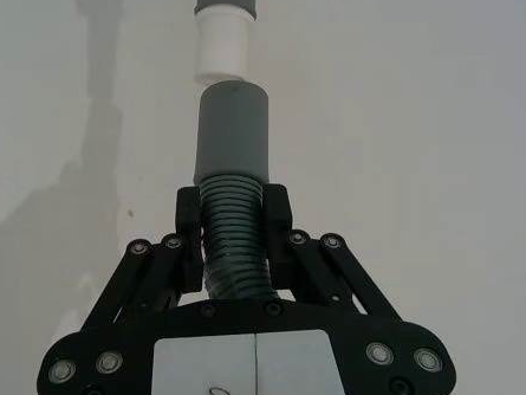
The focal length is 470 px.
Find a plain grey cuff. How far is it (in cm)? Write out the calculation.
Pixel: (232, 130)
Endpoints: (197, 132), (267, 132)
Span in the image = 267 - 197 = 70 px
Real span: about 2.5 cm
Distance from the camera = focal length * real span / span in the image = 470 * 2.5 / 70 = 16.8 cm
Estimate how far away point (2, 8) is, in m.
0.238
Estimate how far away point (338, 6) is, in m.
0.398
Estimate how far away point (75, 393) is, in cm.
9.9
